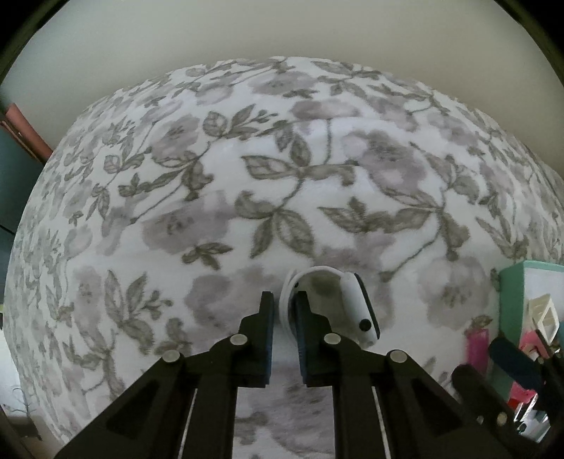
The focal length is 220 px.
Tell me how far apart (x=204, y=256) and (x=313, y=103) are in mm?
176

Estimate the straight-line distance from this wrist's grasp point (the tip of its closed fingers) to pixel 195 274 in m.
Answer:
0.059

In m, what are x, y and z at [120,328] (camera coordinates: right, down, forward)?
(-0.127, 0.067, 0.127)

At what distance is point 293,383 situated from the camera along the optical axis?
0.358 ft

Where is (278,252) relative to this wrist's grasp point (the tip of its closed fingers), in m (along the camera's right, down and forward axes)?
(-0.001, -0.029, 0.006)

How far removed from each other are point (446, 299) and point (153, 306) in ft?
0.677

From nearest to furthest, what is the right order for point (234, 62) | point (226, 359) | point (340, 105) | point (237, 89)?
point (226, 359), point (340, 105), point (237, 89), point (234, 62)

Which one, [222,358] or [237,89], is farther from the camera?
[237,89]

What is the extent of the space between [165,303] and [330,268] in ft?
0.371

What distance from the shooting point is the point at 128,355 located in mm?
119

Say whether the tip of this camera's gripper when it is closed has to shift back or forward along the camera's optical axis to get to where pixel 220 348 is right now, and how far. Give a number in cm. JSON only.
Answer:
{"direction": "back", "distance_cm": 5.6}

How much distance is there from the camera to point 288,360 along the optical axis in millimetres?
114

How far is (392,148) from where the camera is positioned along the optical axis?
0.155 m

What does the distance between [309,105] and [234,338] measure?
208 millimetres

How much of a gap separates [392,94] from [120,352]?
37.5 cm

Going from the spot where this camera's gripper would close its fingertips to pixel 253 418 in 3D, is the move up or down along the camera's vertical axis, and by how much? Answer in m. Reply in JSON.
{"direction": "down", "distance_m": 0.075}

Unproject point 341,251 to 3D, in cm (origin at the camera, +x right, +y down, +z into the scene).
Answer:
(3.8, 0.5, 13.2)

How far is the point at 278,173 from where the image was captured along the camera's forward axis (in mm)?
156

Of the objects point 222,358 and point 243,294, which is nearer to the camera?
point 222,358

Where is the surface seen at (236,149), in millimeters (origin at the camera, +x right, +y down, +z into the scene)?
(-38, -79, 169)

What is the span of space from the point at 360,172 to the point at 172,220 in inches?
5.79

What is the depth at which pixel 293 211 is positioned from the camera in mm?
144

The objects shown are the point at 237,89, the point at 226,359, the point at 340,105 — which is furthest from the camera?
the point at 237,89

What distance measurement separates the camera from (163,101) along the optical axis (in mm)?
225

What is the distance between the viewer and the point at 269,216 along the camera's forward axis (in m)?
0.144

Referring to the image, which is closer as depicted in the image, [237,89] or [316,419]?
[316,419]

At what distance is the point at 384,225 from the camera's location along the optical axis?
13.4 cm
